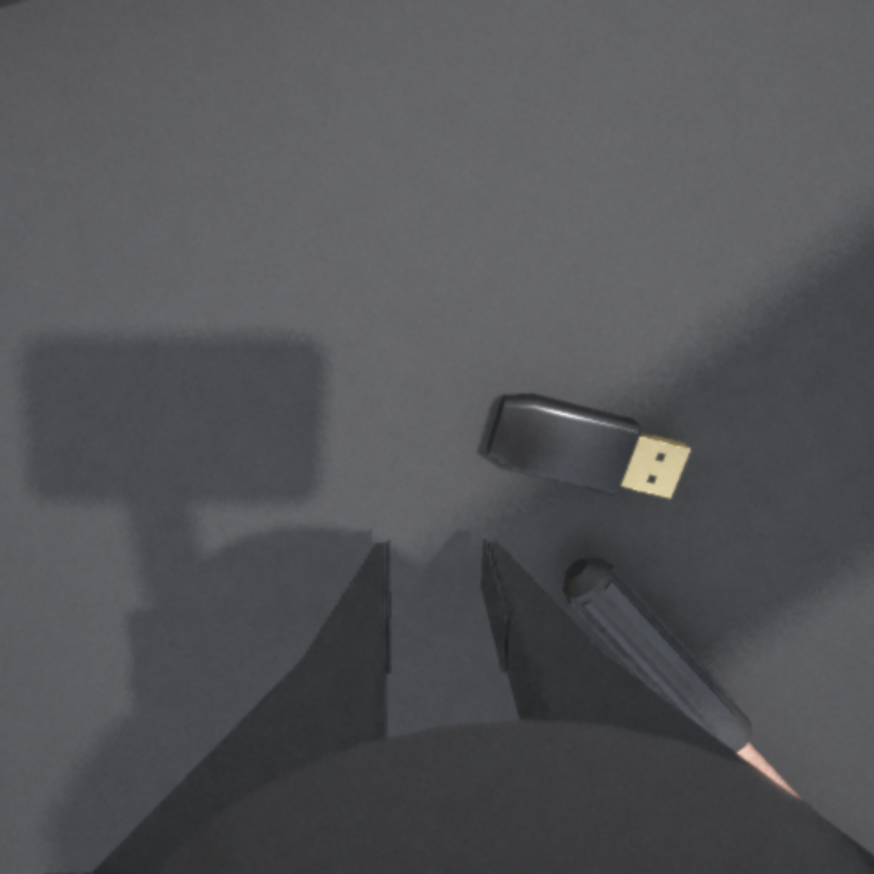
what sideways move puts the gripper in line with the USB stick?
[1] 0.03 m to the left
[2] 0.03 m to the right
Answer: [2] 0.03 m to the right
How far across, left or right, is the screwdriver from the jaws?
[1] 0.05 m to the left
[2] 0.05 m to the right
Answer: [2] 0.05 m to the right
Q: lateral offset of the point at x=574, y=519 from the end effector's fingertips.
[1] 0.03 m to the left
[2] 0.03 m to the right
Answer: [2] 0.03 m to the right
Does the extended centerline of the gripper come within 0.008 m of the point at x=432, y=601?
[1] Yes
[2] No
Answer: [2] No
